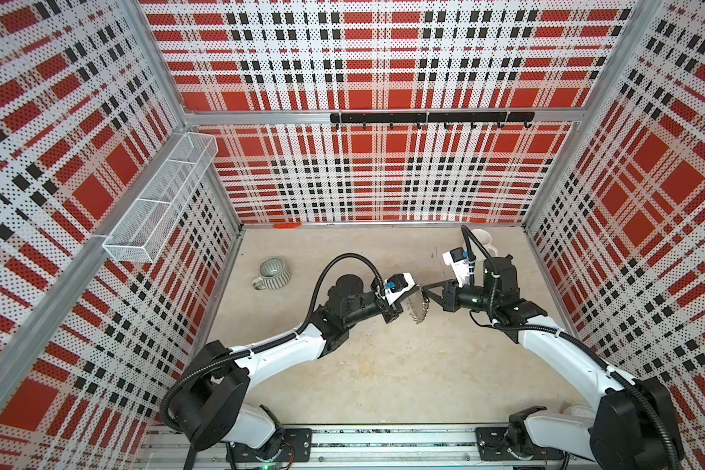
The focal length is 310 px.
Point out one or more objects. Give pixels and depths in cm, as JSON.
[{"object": "grey striped ceramic mug", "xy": [273, 272], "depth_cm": 109.0}]
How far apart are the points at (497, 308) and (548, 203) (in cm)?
70.8
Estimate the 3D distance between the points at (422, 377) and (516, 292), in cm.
38.1
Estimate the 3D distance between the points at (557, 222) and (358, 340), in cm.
81.4
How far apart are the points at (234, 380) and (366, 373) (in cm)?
49.5
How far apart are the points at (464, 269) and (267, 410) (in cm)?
54.2
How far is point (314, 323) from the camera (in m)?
0.623
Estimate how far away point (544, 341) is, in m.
0.539
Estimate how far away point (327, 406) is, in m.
0.817
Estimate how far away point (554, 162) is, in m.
1.059
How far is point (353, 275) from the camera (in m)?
0.637
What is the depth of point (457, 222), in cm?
129.2
